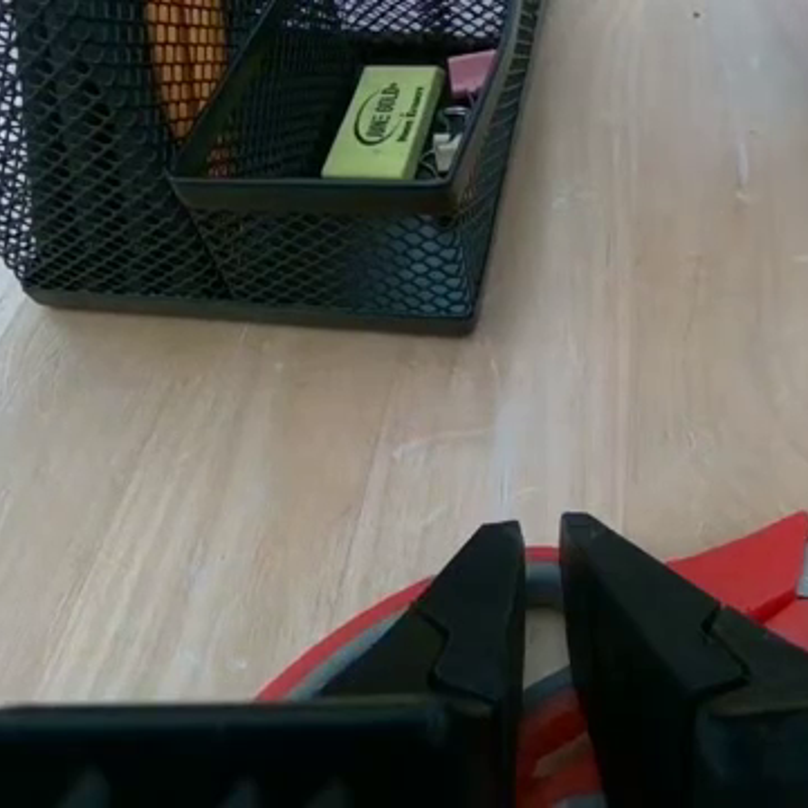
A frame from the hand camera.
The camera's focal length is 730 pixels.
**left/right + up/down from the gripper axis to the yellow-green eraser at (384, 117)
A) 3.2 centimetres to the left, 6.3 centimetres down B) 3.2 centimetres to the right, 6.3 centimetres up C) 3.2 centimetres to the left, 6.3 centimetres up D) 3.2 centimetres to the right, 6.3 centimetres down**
C

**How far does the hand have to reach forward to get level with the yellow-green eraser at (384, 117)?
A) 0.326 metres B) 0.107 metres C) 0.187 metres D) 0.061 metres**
B

